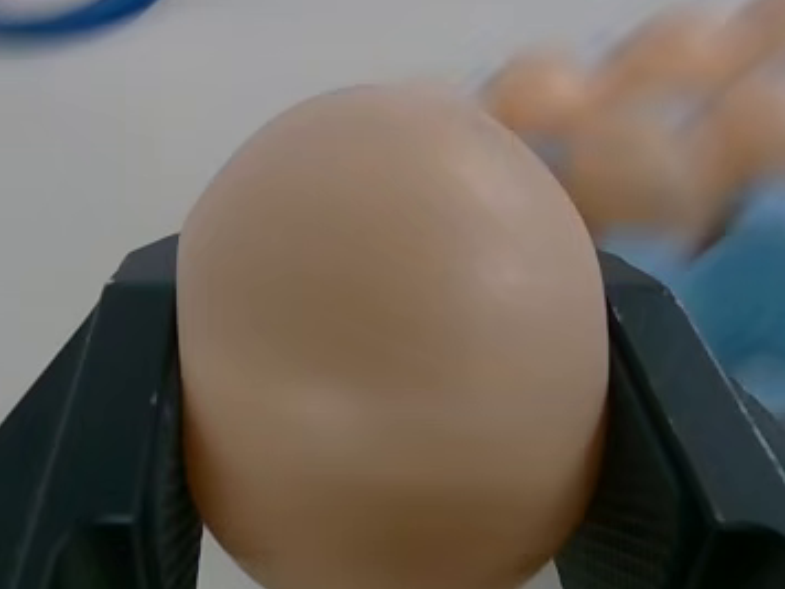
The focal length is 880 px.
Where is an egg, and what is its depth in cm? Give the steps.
Location: (393, 305)
Endpoints: (182, 365), (604, 344)
Size in the image = √((604 - 182)² + (365 - 344)²) = 423 px
True size ≈ 3.4 cm
Distance from the camera = focal length · true size / size in the image = 880 · 3.4 / 423 = 7.1 cm
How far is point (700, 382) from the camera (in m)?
0.068
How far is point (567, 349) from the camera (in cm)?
6.9
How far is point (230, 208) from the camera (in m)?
0.074
